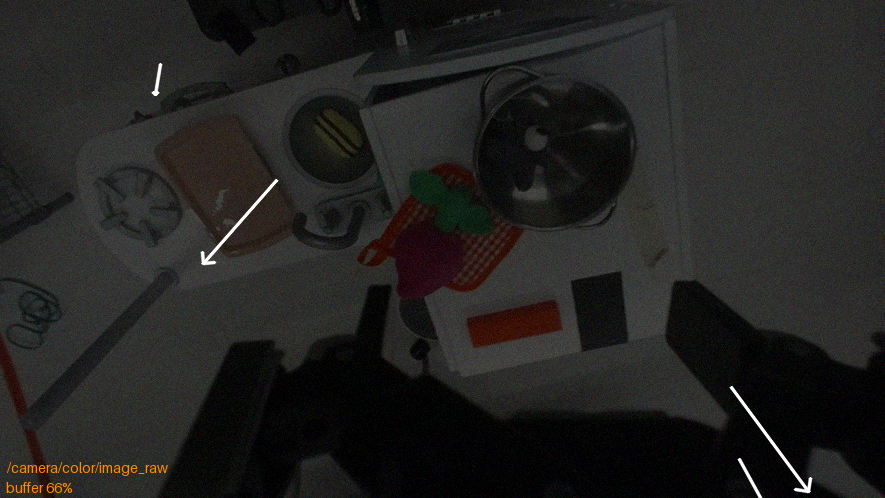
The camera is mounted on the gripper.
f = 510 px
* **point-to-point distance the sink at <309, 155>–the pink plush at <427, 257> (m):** 0.48
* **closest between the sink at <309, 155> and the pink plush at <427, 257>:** pink plush
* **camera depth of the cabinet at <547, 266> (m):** 0.48
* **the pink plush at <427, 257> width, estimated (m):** 0.06
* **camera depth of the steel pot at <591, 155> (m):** 0.40
